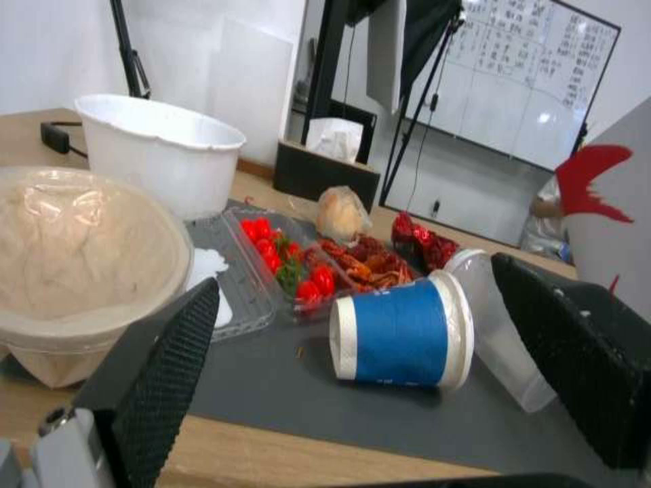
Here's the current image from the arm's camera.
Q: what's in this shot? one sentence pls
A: A gripper's black fingers frame a cluttered table with cups on their sides, containers, and trays of red food, with a whiteboard in the background.
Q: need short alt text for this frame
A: Gripper view of a cluttered tabletop
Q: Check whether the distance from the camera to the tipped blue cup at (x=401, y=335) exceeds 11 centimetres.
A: Yes.
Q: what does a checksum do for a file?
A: Helps detect corruption or changes
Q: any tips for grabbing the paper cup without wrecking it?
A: Grip gently around the sides; don't crush it.
